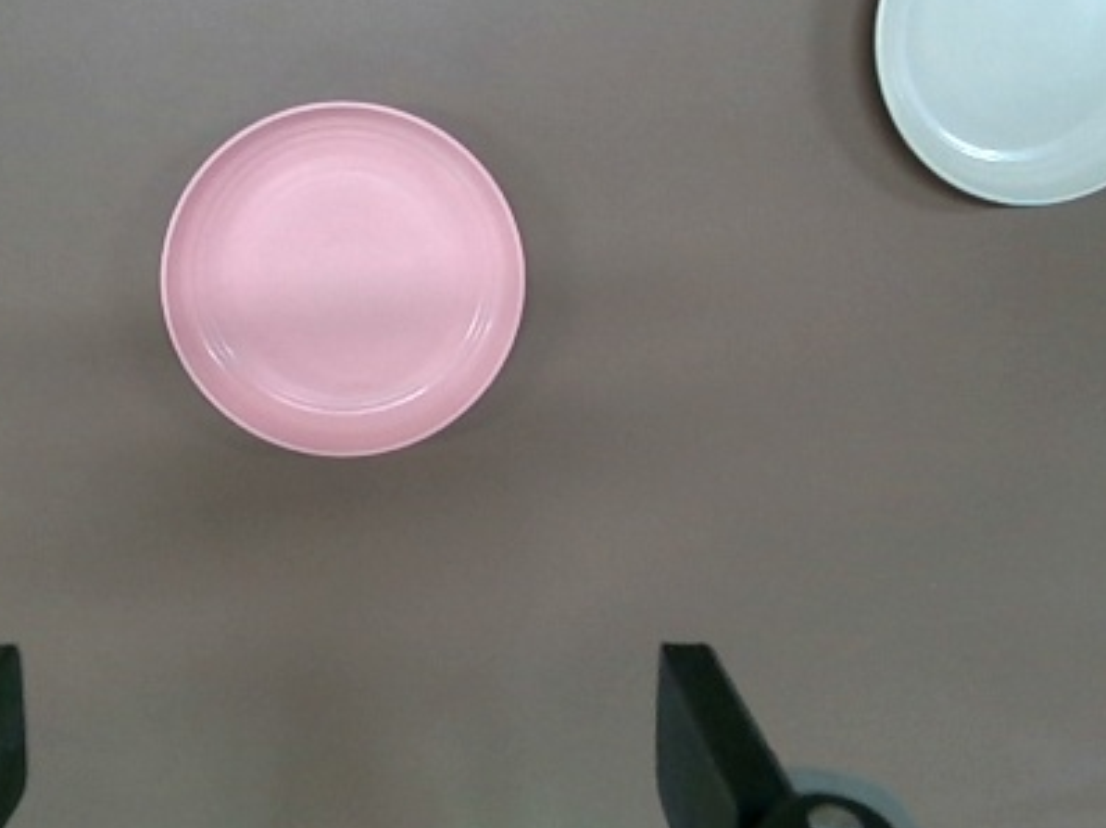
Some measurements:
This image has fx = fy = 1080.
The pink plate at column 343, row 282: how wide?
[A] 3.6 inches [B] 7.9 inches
[B]
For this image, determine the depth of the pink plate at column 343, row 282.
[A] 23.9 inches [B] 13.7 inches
[A]
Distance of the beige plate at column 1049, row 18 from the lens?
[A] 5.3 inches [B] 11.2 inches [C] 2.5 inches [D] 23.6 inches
[D]
